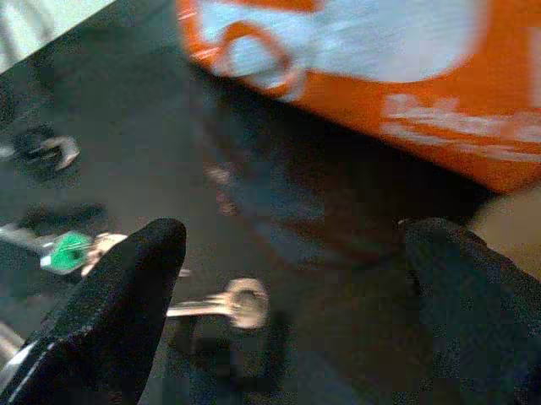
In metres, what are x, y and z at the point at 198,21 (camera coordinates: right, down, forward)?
(-0.048, -0.118, 0.227)

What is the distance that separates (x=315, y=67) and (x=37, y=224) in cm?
18.1

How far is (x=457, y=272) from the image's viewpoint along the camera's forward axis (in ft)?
0.250

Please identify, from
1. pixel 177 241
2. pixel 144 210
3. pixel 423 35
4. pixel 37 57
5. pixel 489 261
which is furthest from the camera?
pixel 37 57

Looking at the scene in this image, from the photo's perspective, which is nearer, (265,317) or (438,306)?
(438,306)

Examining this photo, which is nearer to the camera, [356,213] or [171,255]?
[171,255]

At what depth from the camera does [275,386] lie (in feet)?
0.546

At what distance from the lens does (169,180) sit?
0.207m

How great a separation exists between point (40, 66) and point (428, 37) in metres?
0.247

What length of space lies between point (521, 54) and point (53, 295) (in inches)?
9.81

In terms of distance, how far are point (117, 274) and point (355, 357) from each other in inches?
5.79

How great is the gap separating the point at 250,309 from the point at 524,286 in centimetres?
13.6

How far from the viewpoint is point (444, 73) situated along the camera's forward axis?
0.574 ft

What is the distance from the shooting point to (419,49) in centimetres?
17.0

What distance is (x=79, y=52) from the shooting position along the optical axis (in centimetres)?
24.5

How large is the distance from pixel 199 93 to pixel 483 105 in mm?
174

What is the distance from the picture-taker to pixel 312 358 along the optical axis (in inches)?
6.82

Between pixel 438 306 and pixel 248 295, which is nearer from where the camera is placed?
pixel 438 306

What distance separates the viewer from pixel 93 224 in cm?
18.7

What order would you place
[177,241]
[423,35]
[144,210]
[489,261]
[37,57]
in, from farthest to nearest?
1. [37,57]
2. [144,210]
3. [423,35]
4. [177,241]
5. [489,261]

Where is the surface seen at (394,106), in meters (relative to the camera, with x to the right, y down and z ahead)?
(0.073, -0.055, 0.203)

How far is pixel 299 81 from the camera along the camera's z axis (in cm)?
22.2

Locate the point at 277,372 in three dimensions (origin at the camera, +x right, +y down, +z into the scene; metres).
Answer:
(0.003, 0.086, 0.169)
